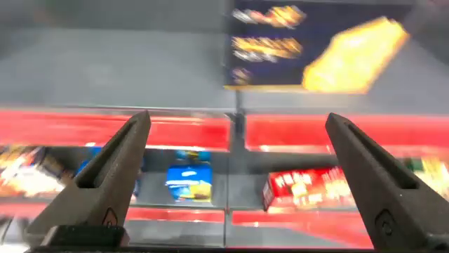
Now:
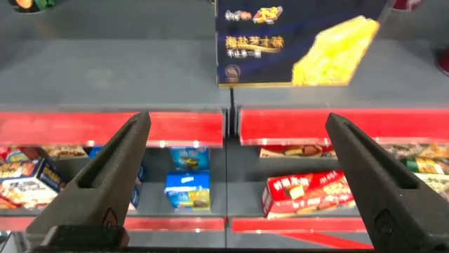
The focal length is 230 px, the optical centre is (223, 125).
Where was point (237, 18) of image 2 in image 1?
[246, 17]
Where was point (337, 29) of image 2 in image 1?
[357, 32]
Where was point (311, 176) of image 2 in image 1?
[313, 173]
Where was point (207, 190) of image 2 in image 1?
[208, 184]
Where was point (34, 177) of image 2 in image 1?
[34, 168]
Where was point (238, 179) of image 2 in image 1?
[239, 171]
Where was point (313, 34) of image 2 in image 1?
[329, 35]
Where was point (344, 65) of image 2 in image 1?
[359, 69]
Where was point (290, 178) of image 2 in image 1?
[292, 173]
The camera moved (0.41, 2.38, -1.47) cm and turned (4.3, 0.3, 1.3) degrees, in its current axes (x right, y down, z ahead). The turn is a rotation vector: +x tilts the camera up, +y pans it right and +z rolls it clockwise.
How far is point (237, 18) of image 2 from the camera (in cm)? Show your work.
In image 1: (246, 17)
Lens distortion: small
Without the rotation = (246, 17) rotated by (-4.3, -0.3, -1.3) degrees = (242, 37)
Parallax in y = 37 - 18 = 19 px
Pixels from centre = 37 - 125 = -88 px
Depth = (focal length × move down - pixels from centre × move ahead) / parallax = (230 × 2.38 - (-88) × (-1.47)) / 19 = (547.4 - 129.36) / 19 = 418.04 / 19 = 22.0 cm
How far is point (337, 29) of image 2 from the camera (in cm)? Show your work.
In image 1: (357, 32)
Lens distortion: small
Without the rotation = (357, 32) rotated by (-4.3, -0.3, -1.3) degrees = (350, 49)
Parallax in y = 49 - 29 = 20 px
Pixels from centre = 49 - 125 = -76 px
Depth = (focal length × move down - pixels from centre × move ahead) / parallax = (230 × 2.38 - (-76) × (-1.47)) / 20 = (547.4 - 111.72) / 20 = 435.68 / 20 = 21.8 cm
